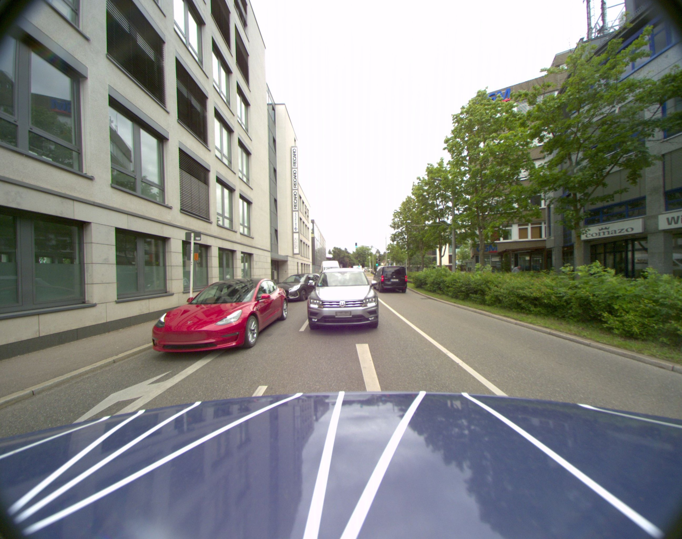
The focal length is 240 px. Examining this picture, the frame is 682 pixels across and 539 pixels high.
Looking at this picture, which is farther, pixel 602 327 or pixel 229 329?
pixel 602 327

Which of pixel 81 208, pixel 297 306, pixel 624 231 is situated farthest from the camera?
pixel 624 231

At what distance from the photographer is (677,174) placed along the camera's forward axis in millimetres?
10993

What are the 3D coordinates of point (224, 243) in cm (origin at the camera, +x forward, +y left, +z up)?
(1251, 616, 149)

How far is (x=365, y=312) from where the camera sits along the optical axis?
5772 mm

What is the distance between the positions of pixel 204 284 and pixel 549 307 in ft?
42.1

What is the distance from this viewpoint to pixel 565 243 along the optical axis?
18740mm

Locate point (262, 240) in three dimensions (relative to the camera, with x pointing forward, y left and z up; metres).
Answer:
(18.41, 6.14, 2.44)

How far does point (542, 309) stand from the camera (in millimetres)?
7025

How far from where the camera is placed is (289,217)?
27868 mm

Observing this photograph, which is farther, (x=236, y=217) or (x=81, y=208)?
(x=236, y=217)

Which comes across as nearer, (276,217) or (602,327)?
(602,327)

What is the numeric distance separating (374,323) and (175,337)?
4.04 meters

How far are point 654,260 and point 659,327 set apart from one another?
12214mm

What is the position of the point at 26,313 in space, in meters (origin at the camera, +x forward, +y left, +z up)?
(4.79, 6.31, -0.82)

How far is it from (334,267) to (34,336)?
22553 millimetres

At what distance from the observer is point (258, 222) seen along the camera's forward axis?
1762cm

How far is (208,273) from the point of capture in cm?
1116

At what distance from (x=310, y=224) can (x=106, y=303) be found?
4176 cm

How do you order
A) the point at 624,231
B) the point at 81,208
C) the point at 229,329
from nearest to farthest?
the point at 229,329
the point at 81,208
the point at 624,231

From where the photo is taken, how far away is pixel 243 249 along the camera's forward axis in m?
14.8

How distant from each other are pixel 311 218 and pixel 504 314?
4386 cm

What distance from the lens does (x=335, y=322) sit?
218 inches
